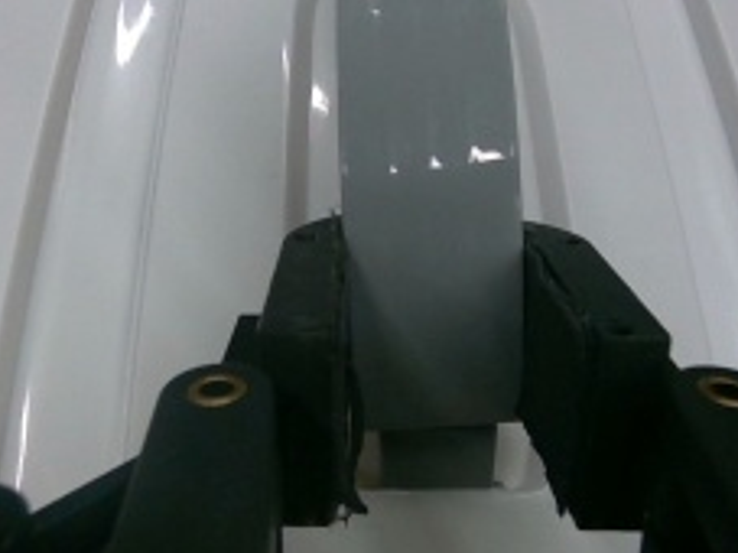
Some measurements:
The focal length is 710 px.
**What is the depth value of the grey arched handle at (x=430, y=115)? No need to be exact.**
about 10 cm

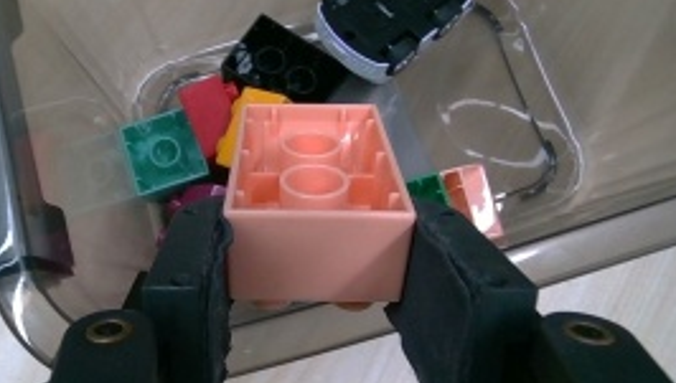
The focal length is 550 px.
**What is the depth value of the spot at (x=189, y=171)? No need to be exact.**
about 23 cm

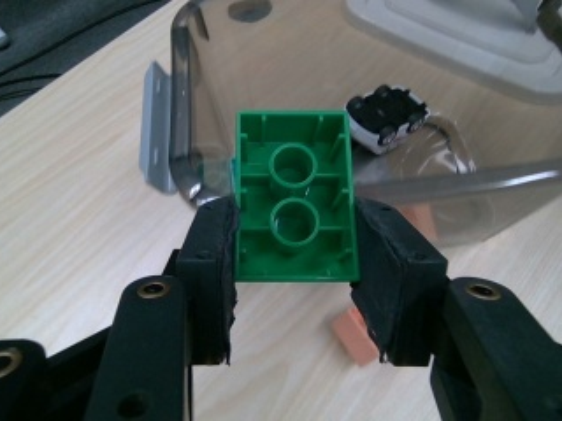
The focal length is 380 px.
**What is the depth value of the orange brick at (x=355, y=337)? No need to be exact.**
about 23 cm

